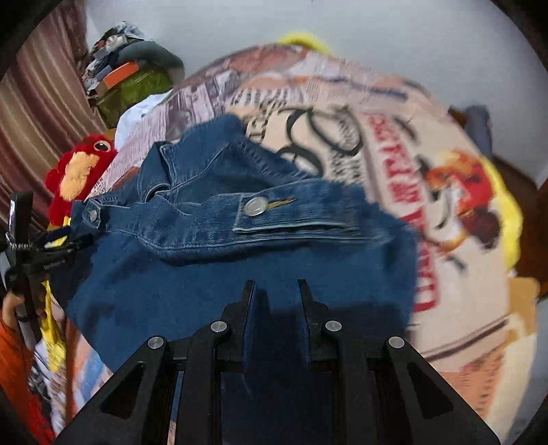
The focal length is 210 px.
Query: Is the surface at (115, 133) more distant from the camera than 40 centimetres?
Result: yes
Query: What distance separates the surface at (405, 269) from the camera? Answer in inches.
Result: Maybe 5 inches.
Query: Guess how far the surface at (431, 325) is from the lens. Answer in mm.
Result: Somewhere near 134 millimetres.
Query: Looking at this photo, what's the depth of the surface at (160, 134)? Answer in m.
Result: Close to 0.37 metres.
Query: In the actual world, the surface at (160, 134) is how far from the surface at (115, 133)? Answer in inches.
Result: Around 18 inches, point to point.
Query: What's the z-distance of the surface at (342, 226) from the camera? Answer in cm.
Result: It's roughly 14 centimetres from the lens.
